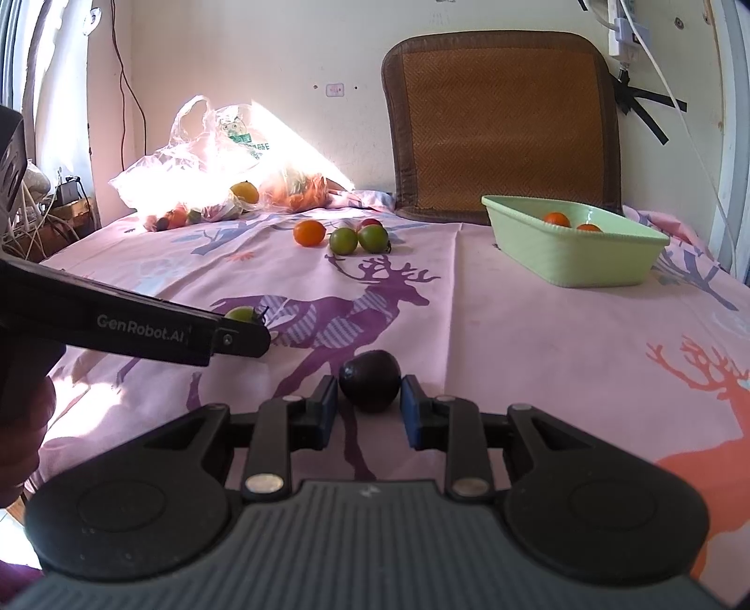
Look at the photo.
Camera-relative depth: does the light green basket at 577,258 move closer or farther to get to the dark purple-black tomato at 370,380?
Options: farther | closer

closer

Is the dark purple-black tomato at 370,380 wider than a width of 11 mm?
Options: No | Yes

Yes

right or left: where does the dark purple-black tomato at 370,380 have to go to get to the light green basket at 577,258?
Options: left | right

right

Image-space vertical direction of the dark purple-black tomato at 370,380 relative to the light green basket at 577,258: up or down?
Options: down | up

down

